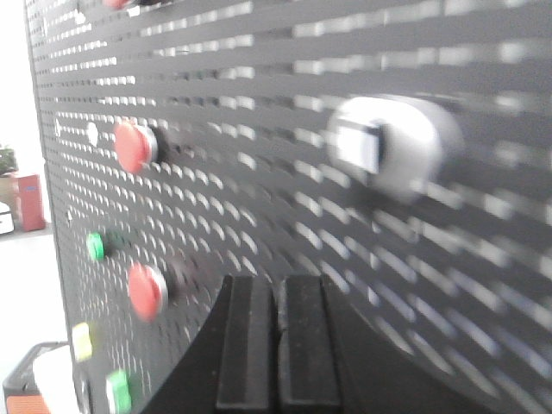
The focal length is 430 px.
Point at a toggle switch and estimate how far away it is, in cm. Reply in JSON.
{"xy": [392, 147], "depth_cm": 15.4}
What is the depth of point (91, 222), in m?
0.47
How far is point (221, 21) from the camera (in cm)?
23.0
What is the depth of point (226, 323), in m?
0.09
